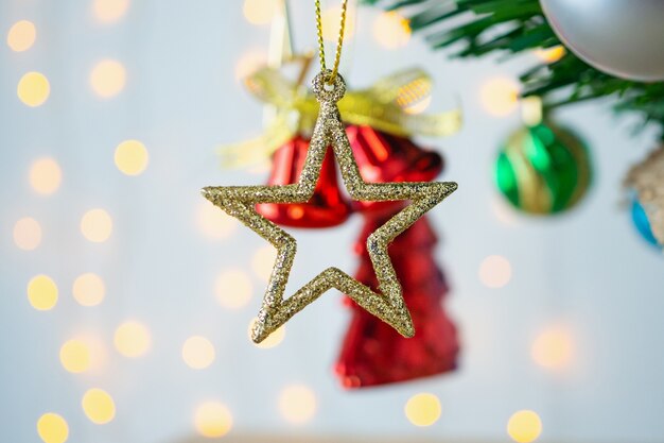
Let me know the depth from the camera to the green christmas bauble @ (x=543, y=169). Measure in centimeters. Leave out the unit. 47.6
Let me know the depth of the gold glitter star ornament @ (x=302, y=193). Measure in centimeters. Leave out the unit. 35.1
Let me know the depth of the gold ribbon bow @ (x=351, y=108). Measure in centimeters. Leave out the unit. 44.6
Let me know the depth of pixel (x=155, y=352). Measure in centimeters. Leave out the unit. 67.0
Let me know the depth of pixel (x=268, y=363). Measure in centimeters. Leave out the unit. 67.0
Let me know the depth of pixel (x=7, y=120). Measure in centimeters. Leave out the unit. 66.4
